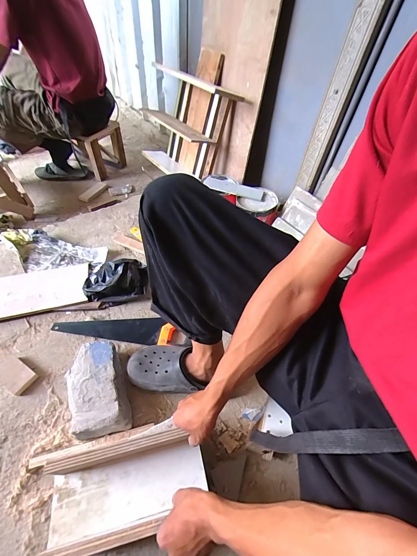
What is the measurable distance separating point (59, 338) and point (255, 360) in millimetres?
615

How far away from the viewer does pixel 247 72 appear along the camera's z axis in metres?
0.97

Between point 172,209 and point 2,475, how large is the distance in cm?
66.4

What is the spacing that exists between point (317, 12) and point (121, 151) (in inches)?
40.90

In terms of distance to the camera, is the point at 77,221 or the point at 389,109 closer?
the point at 389,109

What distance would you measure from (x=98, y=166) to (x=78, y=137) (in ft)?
0.49

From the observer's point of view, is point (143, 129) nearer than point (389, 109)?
No

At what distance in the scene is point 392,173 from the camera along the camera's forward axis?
224 mm

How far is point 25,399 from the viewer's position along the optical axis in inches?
25.41

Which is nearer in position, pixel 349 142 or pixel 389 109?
pixel 389 109

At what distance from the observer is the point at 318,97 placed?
95.2cm

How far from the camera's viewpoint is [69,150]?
1.26m

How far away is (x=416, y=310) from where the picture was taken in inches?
8.97

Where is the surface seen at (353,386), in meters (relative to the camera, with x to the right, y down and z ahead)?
(0.168, 0.126, 0.303)

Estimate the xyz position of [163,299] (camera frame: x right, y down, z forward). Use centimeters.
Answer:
(-9.6, 4.7, 56.2)

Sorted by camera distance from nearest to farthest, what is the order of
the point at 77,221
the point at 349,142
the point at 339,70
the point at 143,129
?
the point at 339,70
the point at 349,142
the point at 77,221
the point at 143,129

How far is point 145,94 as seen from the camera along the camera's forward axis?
2.02 meters

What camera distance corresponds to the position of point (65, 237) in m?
1.00

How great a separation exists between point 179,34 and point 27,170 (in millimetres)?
1362

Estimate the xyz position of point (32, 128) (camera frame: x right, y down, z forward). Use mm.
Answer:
(-694, -590, 1036)

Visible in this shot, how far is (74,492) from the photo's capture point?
0.48 m

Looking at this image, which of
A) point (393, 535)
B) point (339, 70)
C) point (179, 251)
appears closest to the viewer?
point (393, 535)

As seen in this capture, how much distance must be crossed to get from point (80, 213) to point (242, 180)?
70.8 centimetres
